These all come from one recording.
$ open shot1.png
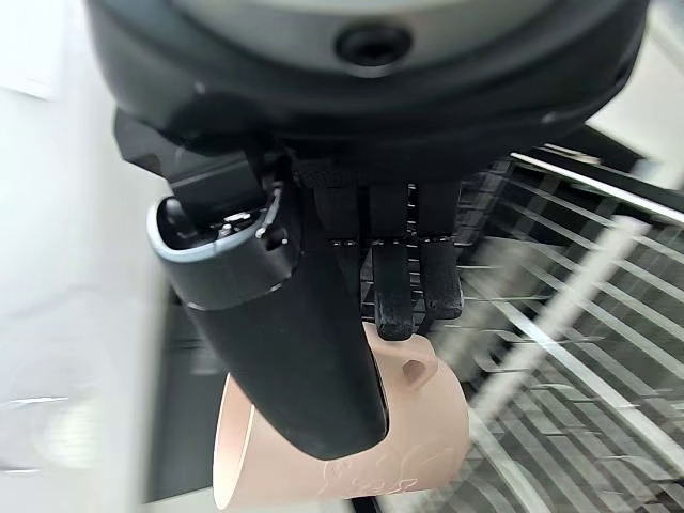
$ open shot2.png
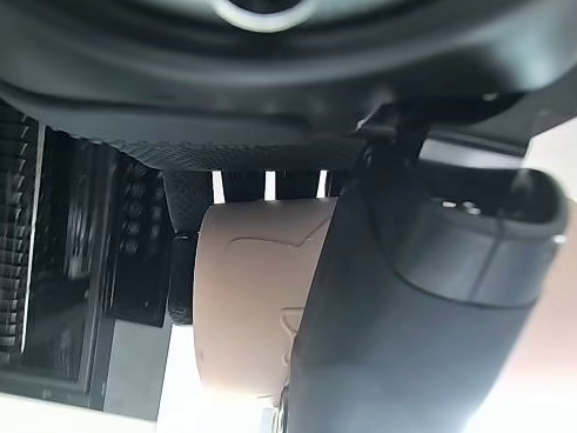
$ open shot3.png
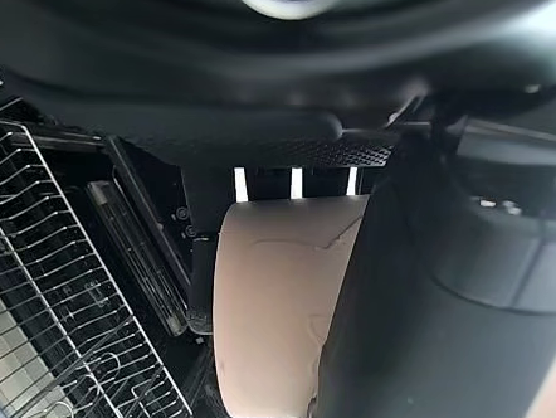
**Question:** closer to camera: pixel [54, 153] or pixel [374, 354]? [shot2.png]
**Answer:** pixel [374, 354]

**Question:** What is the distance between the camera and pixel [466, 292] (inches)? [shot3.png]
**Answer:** 2.4 inches

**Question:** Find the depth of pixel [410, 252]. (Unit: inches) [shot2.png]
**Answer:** 2.5 inches

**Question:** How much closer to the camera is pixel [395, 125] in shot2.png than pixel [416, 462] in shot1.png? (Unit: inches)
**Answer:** 3.3 inches

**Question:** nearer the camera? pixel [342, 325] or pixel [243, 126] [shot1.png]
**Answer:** pixel [243, 126]

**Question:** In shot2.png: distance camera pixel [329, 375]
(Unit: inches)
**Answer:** 3.0 inches

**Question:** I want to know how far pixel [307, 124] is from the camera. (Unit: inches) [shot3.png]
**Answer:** 2.5 inches

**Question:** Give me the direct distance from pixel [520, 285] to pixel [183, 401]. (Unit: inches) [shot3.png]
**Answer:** 25.1 inches

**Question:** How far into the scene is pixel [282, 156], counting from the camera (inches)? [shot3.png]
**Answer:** 3.4 inches

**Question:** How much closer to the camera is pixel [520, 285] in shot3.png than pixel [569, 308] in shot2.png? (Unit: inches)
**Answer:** 1.3 inches

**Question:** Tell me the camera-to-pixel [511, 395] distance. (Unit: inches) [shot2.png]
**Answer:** 3.5 inches

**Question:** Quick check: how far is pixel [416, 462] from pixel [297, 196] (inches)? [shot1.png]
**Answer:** 5.5 inches

